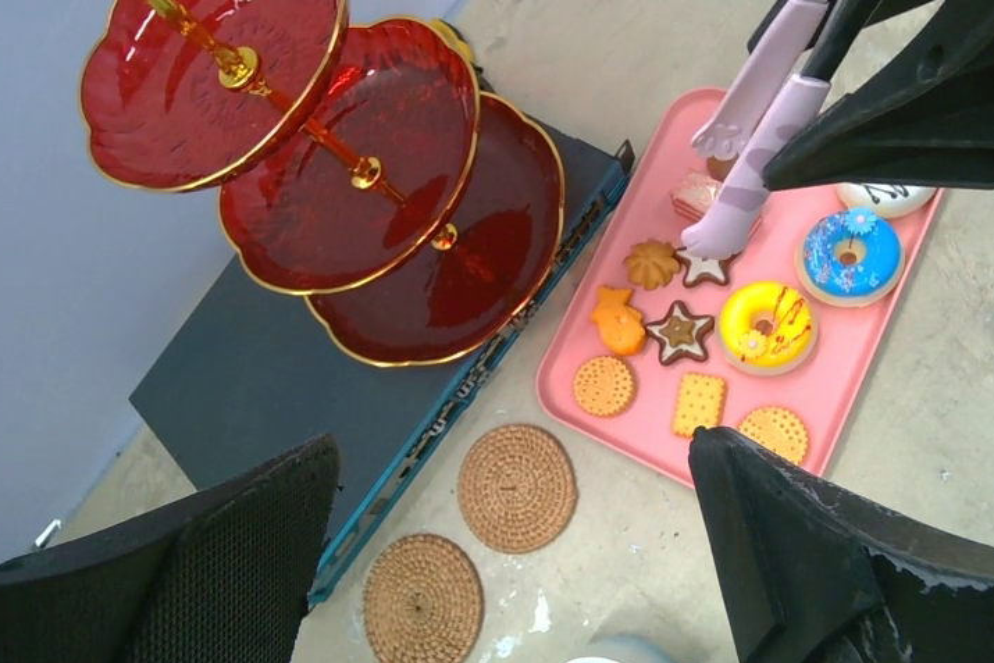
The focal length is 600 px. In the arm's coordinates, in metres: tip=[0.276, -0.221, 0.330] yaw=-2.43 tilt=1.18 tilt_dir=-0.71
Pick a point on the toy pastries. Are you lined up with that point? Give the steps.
Toy pastries: pixel (679, 332)
Spot straight below the gripper: (691, 505)
Gap right in the picture ≈ 0.002 m
Gap up in the picture ≈ 0.124 m
Picture right, in the arm's axes = (cos(yaw), sin(yaw)) = (cos(-2.43), sin(-2.43)) = (-0.757, -0.653)
Picture up, in the arm's axes = (-sin(yaw), cos(yaw)) = (0.653, -0.757)
Move = gap right * picture right + gap up * picture up = 0.002 * (-0.757, -0.653) + 0.124 * (0.653, -0.757) = (0.079, -0.095) m
New position = tip + move = (0.276, -0.221) + (0.079, -0.095) = (0.355, -0.316) m
Distance to move = sqrt(0.079^2 + (-0.095)^2) = 0.124 m
Lined up (within 0.02 m)? 0.124 >= 0.02, so no
